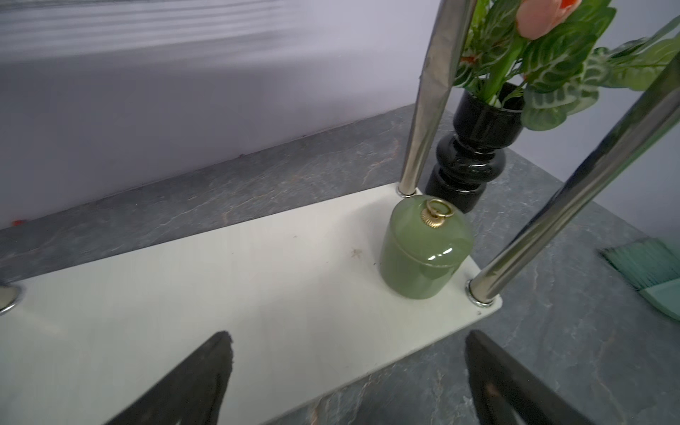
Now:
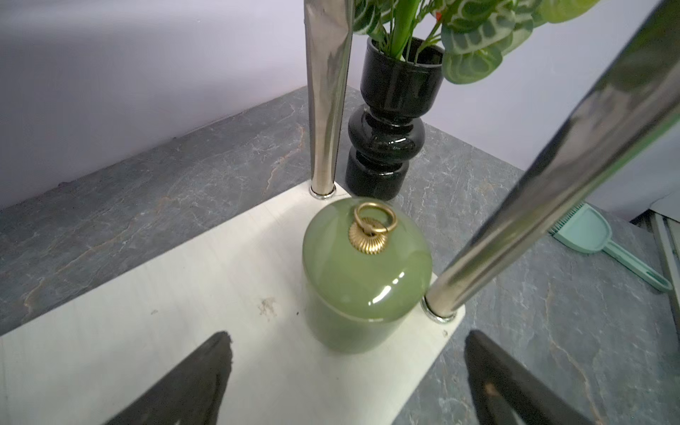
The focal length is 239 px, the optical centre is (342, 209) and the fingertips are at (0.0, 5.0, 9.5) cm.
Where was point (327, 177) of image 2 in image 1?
[412, 182]
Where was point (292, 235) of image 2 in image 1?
[378, 216]
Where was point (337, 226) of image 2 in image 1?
[414, 209]
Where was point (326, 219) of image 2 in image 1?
[407, 205]
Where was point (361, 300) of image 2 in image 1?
[421, 252]
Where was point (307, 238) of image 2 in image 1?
[393, 213]
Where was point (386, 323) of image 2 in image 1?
[433, 278]
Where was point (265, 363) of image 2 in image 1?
[350, 283]
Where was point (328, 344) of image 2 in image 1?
[390, 285]
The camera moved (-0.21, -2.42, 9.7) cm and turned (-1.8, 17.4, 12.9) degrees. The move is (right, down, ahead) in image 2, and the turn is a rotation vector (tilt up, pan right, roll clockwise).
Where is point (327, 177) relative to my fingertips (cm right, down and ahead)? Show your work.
Match in image 1: (412, 182)
Lens distortion: small
Without the rotation = (412, 182) rotated by (1.8, -17.4, -12.9) degrees = (330, 169)
Parallax in y = 169 − 177 = -8 px, too small to triangulate
Estimated depth ≈ 24.9 cm
Right of the camera ≈ -1.6 cm
Down from the camera ≈ -3.1 cm
Offset = (right, down, depth) − fingertips = (-1.6, -3.1, 24.9) − (0.0, 5.0, 9.5) = (-1.6, -8.1, 15.4) cm
Would closing now pinch that exact spot? no
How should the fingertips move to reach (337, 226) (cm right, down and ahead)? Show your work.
Match in image 1: (414, 209)
Lens distortion: small
Without the rotation = (414, 209) rotated by (1.8, -17.4, -12.9) degrees = (337, 194)
Parallax in y = 194 − 226 = -32 px
Pixels from centre = 194 − 209 = -15 px
Depth = (focal length × move down − pixels from centre × move ahead) ÷ parallax = (239 × (-2.42) − (-15) × 9.7) ÷ (-32) = (-578.38 − (-145.5)) ÷ (-32) = -432.88 ÷ (-32) = 13.5 cm
Right of the camera = (x − centre x) × depth ÷ focal length = (337 − 342) × 13.5 ÷ 239 = -0.3 cm
Down from the camera = (y − centre y) × depth ÷ focal length = (226 − 209) × 13.5 ÷ 239 = 1.0 cm
Offset = (right, down, depth) − fingertips = (-0.3, 1.0, 13.5) − (0.0, 5.0, 9.5) = (-0.3, -4.0, 4.0) cm
Would closing now pinch that exact spot? no
